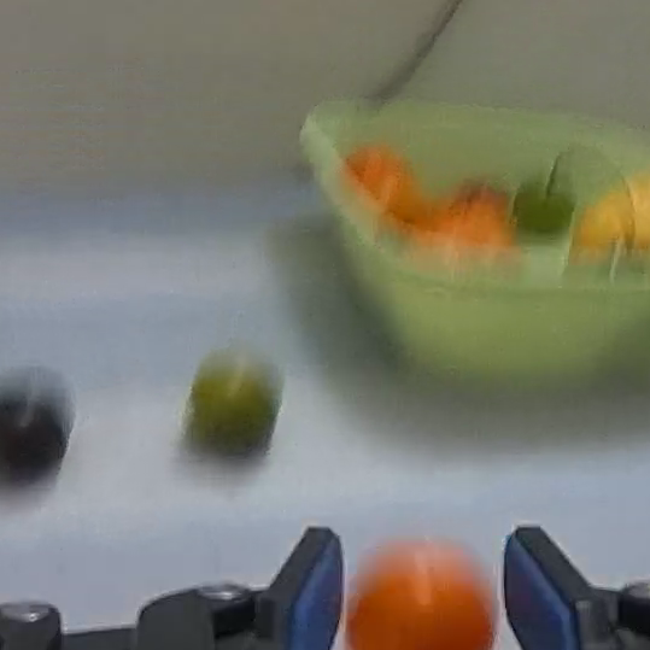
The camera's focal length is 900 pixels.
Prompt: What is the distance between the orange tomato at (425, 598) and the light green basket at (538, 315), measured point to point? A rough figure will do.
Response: 15 centimeters

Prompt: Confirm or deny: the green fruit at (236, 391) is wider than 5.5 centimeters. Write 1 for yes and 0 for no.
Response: 0

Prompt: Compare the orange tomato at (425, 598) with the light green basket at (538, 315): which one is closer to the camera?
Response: the orange tomato

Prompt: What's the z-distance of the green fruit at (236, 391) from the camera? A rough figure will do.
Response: 24 centimeters

